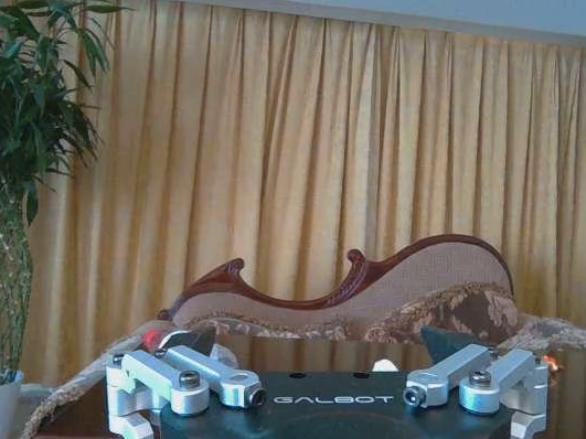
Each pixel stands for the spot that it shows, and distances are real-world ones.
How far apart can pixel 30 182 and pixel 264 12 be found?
64.58 inches

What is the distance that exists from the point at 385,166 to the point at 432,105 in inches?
19.38

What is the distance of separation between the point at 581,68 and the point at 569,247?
117.5 cm

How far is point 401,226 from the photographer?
267.3 cm

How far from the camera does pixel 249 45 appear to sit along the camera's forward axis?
2630 millimetres

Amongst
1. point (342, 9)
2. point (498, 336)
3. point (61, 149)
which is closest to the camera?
point (498, 336)

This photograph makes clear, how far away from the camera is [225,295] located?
1991mm

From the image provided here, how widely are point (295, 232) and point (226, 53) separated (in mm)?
1139

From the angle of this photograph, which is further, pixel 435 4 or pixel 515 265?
pixel 515 265

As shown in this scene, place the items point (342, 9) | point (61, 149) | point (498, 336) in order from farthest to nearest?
point (342, 9) → point (61, 149) → point (498, 336)

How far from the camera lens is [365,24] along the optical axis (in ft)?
8.793

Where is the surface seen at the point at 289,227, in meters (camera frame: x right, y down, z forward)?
(-0.019, 0.051, 2.603)

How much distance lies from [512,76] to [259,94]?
1621mm

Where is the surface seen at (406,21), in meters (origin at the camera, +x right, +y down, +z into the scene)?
(0.689, -1.200, 2.656)

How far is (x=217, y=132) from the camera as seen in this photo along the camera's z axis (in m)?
2.603

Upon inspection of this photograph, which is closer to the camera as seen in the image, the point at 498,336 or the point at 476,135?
the point at 498,336

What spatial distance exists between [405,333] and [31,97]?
1836 mm

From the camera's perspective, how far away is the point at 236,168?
260.1cm

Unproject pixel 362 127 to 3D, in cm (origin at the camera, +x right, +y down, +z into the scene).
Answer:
(41.9, -55.4, 263.5)

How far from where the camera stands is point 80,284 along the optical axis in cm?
247.1

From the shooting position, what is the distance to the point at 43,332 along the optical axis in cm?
243.8

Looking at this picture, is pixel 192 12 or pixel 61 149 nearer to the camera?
pixel 61 149

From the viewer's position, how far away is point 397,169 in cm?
268.8
